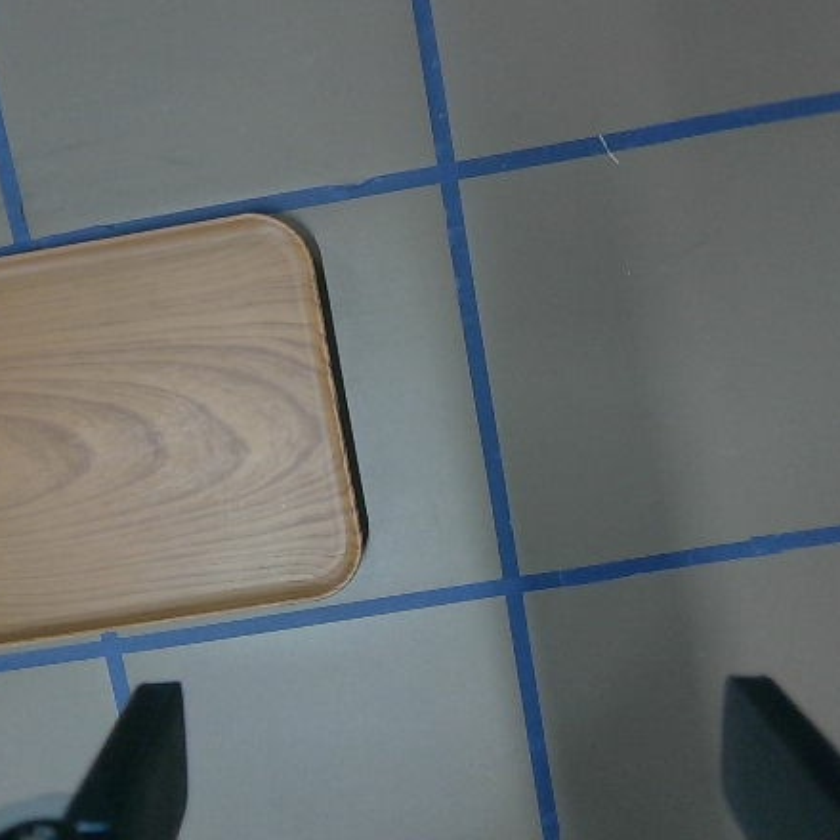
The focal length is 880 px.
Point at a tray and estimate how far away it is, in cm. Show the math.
Pixel: (79, 438)
Edge pixels: (41, 253), (104, 627)
Size in pixels = √((104 - 41)² + (627 - 253)²) = 379 px
Real size ≈ 22.2 cm
Depth = focal length × real size / size in pixels = 880 × 22.2 / 379 = 51.5 cm
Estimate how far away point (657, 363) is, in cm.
49.5
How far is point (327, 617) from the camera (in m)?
0.521
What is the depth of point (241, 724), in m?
0.532
